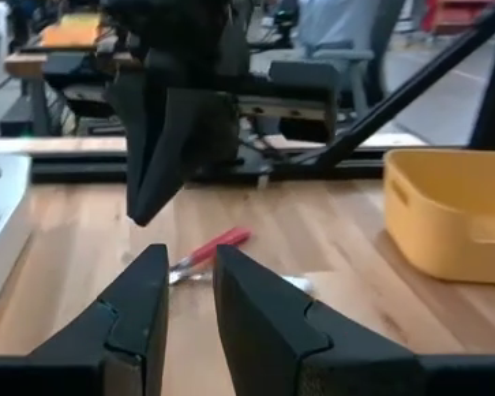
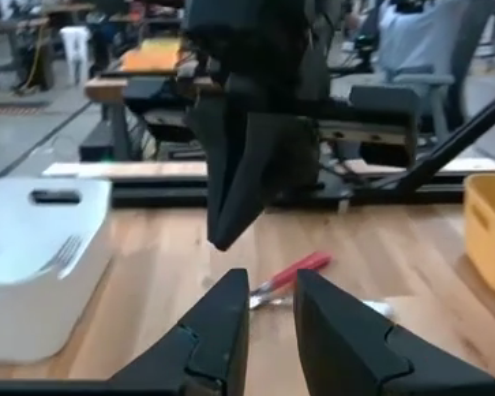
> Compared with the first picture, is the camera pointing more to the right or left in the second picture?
left
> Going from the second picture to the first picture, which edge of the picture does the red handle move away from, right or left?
right
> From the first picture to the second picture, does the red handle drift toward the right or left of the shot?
right
